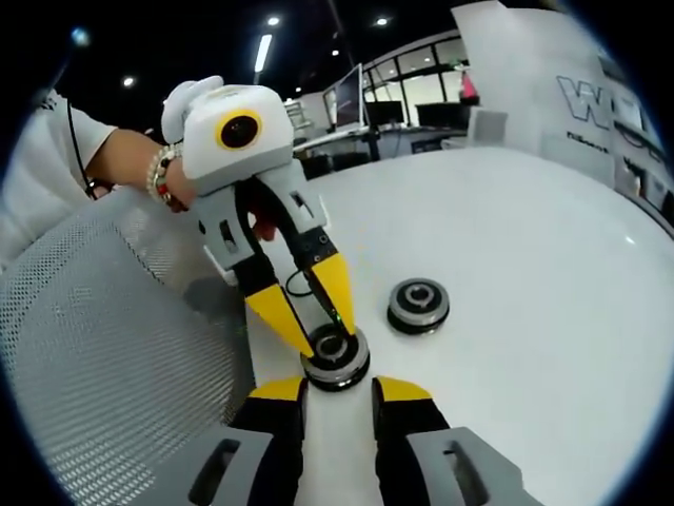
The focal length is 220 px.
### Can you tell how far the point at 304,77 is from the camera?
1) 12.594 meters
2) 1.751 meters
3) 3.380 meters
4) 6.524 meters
3)

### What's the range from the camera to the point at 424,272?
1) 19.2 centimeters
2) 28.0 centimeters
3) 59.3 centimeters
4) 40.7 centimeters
1)

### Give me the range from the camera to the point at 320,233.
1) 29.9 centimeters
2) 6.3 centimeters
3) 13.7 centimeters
3)

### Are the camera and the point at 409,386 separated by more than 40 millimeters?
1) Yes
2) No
1)

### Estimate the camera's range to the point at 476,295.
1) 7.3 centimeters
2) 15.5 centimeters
2)

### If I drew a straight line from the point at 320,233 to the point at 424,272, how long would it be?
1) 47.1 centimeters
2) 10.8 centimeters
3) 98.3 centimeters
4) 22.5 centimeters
2)

